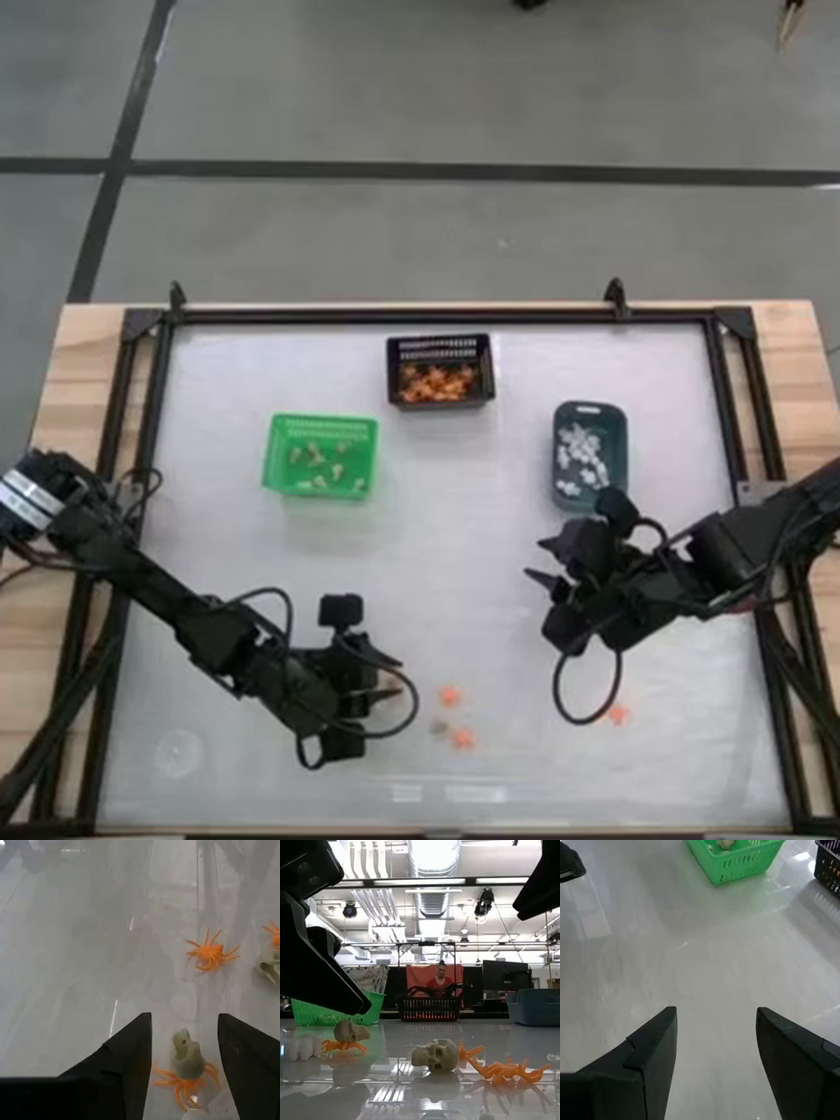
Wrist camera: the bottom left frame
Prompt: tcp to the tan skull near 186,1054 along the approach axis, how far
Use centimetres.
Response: 0.7 cm

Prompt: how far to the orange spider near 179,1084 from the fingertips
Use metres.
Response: 0.033 m

